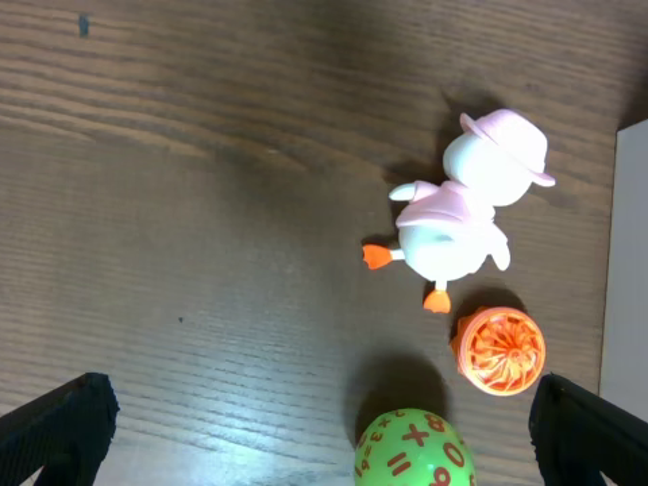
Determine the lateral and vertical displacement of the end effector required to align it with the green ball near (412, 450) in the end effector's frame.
5.0 cm right, 11.8 cm down.
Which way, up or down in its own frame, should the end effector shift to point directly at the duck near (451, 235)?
Down.
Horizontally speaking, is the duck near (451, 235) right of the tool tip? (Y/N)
Y.
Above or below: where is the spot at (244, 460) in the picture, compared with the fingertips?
Below.
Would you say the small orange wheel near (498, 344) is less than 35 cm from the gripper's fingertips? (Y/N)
Y.
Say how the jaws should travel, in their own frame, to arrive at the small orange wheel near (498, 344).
10.9 cm right, 9.4 cm down, 13.4 cm forward.
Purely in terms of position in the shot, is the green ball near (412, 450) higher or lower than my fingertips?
Lower.
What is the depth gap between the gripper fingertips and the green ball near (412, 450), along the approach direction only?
8.1 cm.
